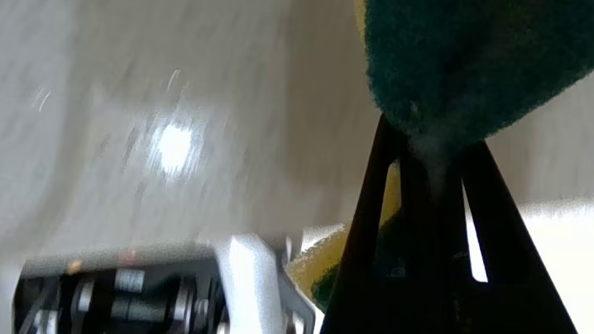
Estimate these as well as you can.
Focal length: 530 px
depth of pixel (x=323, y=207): 16.5 cm
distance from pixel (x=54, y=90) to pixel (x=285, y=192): 6.9 cm
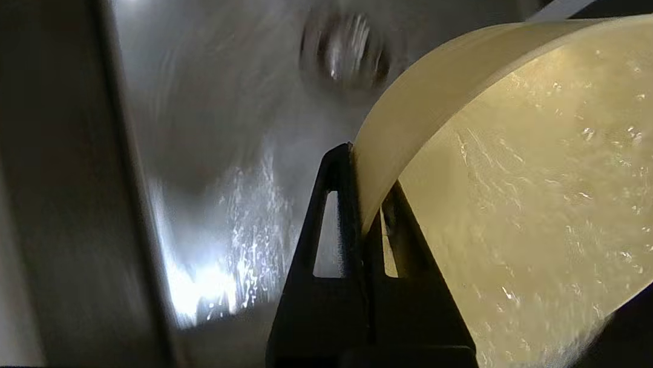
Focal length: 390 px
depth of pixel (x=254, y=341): 38.3 cm
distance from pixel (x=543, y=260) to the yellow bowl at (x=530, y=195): 2.7 cm
